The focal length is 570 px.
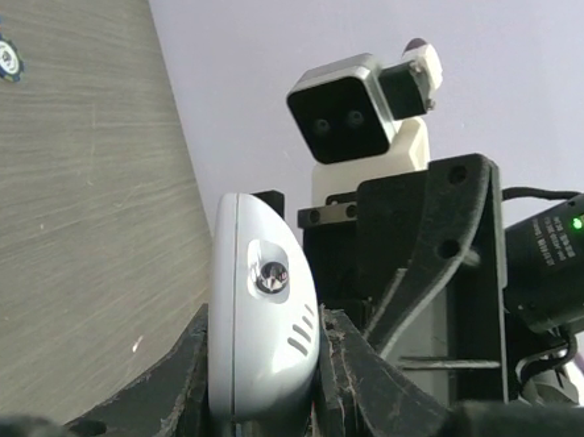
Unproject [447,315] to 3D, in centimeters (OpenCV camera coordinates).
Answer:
(5.6, 3.5, 20.6)

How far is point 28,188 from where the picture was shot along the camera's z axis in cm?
46.3

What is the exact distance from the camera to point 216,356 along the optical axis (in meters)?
0.100

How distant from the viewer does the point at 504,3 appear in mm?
756

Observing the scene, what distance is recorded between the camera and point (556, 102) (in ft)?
2.497

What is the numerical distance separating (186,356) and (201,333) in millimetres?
13

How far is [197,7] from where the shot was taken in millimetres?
828

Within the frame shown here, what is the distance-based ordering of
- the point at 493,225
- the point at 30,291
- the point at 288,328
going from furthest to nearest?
the point at 30,291
the point at 493,225
the point at 288,328

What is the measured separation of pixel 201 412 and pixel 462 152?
75.9 centimetres

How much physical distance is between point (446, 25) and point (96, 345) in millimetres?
597

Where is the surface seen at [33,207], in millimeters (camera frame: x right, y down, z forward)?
(-212, -9, 465)

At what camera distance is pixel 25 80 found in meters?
0.495

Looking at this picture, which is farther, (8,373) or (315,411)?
(8,373)

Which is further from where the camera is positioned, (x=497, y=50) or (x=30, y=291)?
(x=497, y=50)

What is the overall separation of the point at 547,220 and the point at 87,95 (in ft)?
1.568

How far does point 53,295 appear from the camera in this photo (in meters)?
0.463

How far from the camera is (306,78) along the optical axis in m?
0.266

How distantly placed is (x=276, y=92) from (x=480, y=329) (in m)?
0.668

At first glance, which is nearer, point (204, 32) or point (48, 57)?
point (48, 57)

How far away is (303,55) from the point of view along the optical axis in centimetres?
81.3

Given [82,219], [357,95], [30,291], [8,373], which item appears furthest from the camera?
[82,219]

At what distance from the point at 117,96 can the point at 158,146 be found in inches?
3.69

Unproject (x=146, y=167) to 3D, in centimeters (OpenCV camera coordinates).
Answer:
(-17.3, -6.0, 68.2)
